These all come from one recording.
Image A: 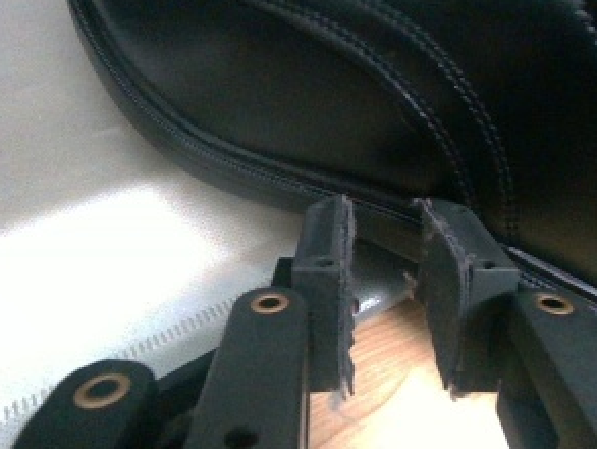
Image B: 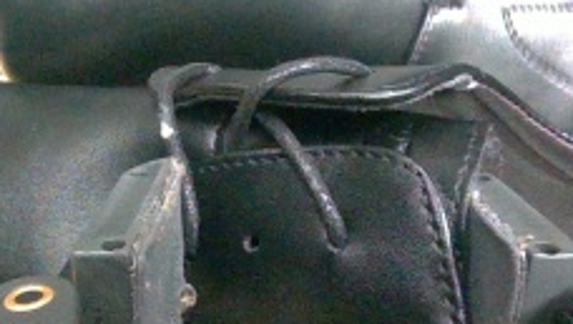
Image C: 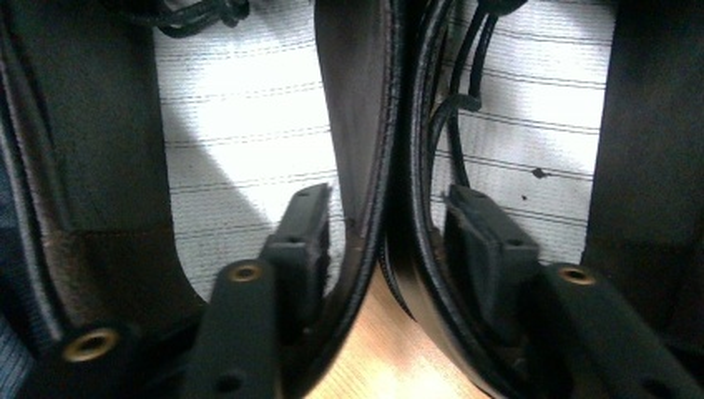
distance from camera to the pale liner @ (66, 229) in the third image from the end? Roughly 16.0 centimetres.
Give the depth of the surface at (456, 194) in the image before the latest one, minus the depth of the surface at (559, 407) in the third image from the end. 4.4 centimetres.
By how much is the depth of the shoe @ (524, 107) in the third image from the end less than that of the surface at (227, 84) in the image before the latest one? 2.8 centimetres.
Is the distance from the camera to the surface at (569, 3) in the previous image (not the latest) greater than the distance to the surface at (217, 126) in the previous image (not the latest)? Yes.
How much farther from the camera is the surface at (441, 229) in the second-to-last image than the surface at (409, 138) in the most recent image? 2.1 centimetres.
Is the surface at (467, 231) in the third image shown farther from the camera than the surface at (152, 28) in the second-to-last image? No.
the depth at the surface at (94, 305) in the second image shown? Roughly 6.9 centimetres.
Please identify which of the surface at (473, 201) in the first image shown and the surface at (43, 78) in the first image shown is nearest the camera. The surface at (473, 201) in the first image shown.
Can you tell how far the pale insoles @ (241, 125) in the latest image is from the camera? Roughly 15.2 centimetres.
